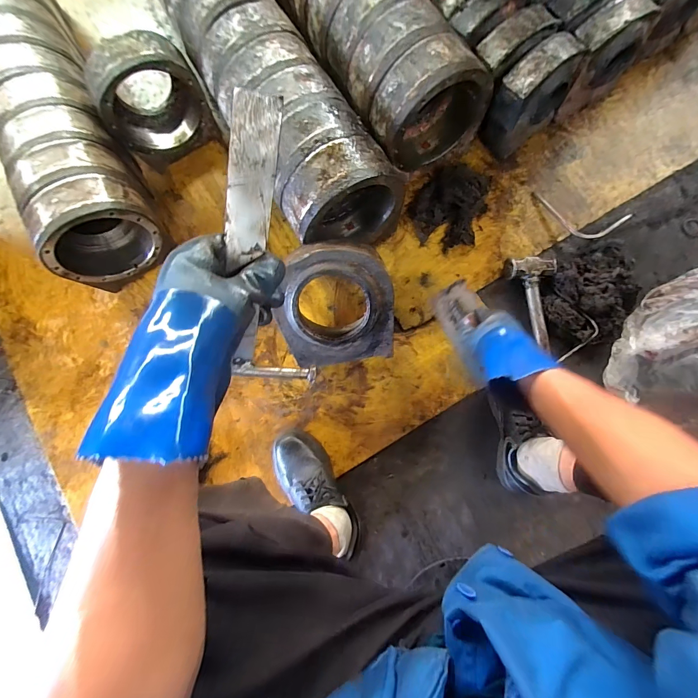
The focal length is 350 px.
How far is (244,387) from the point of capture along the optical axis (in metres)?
0.786

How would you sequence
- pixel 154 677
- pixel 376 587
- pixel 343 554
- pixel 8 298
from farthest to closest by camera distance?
pixel 8 298 > pixel 343 554 > pixel 376 587 > pixel 154 677

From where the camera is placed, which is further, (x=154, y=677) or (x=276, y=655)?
(x=276, y=655)

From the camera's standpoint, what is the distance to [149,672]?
21.2 cm

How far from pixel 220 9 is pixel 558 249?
0.831 metres

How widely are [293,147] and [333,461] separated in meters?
0.611

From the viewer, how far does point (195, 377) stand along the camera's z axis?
0.225 meters

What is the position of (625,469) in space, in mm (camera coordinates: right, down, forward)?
(241, 105, 301)

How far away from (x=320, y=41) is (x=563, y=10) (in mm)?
473

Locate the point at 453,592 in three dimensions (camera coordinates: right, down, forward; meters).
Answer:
(0.109, 0.253, 0.359)

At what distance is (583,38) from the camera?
64.0cm

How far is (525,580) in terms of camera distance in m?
0.387

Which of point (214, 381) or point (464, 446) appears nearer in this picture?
point (214, 381)

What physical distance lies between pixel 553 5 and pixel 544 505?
3.209ft

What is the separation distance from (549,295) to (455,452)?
0.384 m

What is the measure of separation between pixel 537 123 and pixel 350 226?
1.544 feet

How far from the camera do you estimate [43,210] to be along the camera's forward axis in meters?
0.634

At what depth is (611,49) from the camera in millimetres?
645

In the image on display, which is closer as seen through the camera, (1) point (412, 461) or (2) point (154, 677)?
(2) point (154, 677)

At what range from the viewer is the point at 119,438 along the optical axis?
19.3 centimetres

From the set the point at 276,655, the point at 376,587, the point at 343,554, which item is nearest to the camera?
the point at 276,655

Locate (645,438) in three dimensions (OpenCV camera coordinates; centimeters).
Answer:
(25.8, 7.8, 30.1)

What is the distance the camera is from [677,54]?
2.561 ft
